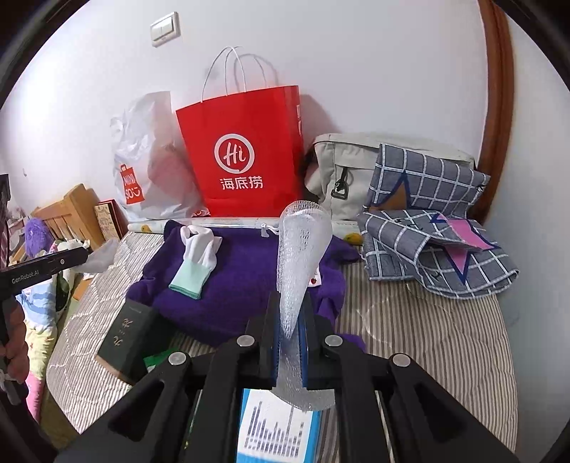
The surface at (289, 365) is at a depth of 0.10 metres.
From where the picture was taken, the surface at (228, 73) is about 0.38 metres away.
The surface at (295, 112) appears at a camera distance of 0.37 metres.
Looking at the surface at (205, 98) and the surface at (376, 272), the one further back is the surface at (205, 98).
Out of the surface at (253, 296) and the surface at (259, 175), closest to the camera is the surface at (253, 296).
